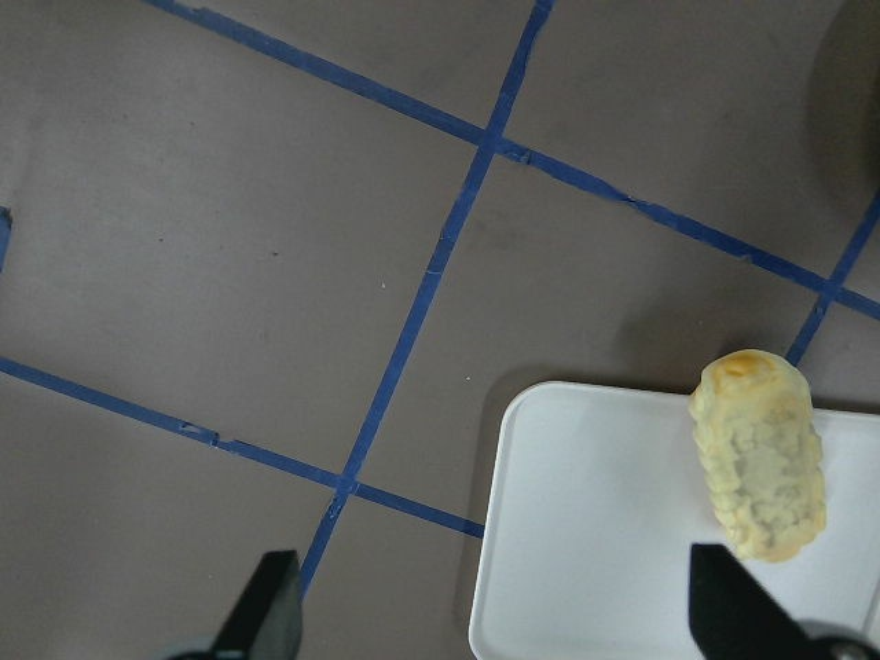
* **the bread width (real):** 6.7 cm
* **the bread real-world length:** 13.2 cm
